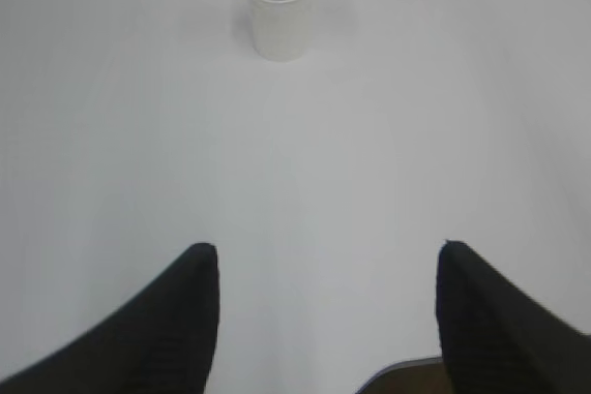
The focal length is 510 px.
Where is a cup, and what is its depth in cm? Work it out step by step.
Location: (279, 2)
Opposite edges: (249, 4), (308, 4)
Apparent span = 308 - 249 = 59 px
True span ≈ 5.3 cm
Depth = focal length * true span / apparent span = 510 * 5.3 / 59 = 45.8 cm
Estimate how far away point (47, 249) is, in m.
0.378
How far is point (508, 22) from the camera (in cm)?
56.1
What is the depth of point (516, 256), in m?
0.387
